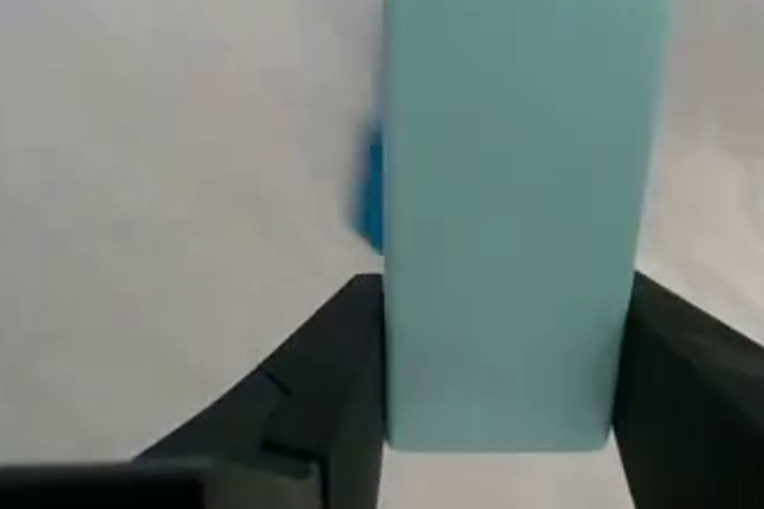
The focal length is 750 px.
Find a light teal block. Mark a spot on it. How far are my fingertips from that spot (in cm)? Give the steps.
Where the fingertips would meet: at (512, 315), depth ≈ 10.9 cm
Light teal block: at (528, 31), depth ≈ 7.9 cm
Ahead = object depth - fingertip depth = 7.9 - 10.9 = -3.0 cm
Right of the fingertips ≈ -0.1 cm
Down from the fingertips ≈ -3.5 cm
Straight-line distance = √(ahead² + right² + down²) = √((-3.0)² + (-0.1)² + (-3.5)²) = 4.6 cm
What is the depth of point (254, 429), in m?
0.063
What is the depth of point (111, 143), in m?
0.237
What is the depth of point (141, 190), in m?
0.239
